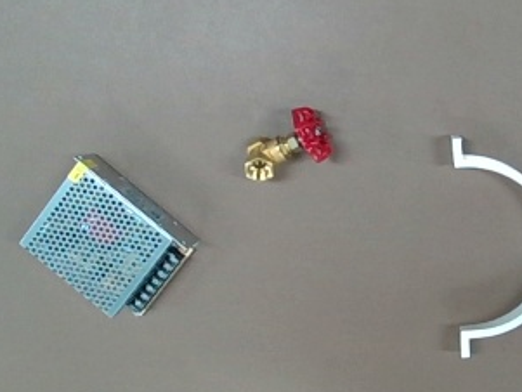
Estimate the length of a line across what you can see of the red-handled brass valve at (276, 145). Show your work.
True span: about 7.3 cm
Endpoints: (248, 155), (325, 129)
Apparent span = sqrt((325 - 248)^2 + (155 - 129)^2) = 81 px
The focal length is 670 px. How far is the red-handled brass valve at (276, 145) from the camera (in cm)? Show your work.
Distance from the camera = focal length * true span / apparent span = 670 * 7.3 / 81 = 60.4 cm
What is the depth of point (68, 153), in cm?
63.0
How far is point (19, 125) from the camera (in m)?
0.630
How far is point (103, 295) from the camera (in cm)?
62.3
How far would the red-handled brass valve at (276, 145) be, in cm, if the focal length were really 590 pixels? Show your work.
Distance from the camera = focal length * true span / apparent span = 590 * 7.3 / 81 = 53.2 cm
